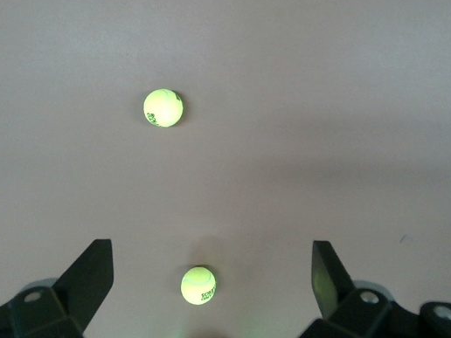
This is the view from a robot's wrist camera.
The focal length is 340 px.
- grip width for the tennis ball: 7.0 centimeters.
- depth at the tennis ball: 65.0 centimeters.
